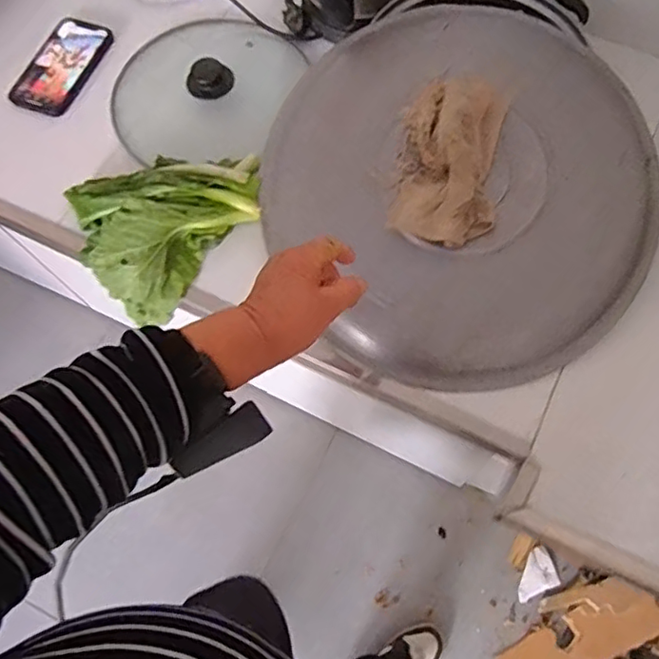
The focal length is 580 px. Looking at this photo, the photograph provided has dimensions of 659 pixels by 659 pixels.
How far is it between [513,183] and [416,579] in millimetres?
820

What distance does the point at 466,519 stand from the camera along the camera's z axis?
3.663 ft

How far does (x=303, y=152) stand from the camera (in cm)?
64.0

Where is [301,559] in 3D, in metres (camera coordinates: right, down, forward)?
(-0.051, 0.447, 1.129)

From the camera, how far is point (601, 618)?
40.18 inches

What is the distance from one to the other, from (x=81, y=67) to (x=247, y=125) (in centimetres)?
21.3

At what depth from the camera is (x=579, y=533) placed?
53.0 centimetres

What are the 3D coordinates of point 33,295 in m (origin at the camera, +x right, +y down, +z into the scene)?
(-0.742, -0.085, 1.548)

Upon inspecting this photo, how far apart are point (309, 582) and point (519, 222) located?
838mm

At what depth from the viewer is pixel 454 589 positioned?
108.8 centimetres

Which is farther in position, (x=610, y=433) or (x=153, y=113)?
(x=153, y=113)

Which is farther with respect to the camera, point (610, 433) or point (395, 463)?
point (395, 463)

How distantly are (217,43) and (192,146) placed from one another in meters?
0.142

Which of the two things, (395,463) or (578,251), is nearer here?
(578,251)

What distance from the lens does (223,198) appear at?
0.646 meters

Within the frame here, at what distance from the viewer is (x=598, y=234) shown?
1.921 ft

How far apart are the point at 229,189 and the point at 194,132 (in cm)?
16.6

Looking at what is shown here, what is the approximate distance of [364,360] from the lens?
61.3cm

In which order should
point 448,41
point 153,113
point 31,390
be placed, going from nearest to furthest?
point 31,390
point 448,41
point 153,113

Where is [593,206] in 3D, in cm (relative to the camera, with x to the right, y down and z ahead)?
(27.8, -12.9, 58.7)

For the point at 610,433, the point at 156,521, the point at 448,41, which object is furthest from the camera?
the point at 156,521

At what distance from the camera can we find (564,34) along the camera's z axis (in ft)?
2.111

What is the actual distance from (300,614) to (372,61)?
959mm
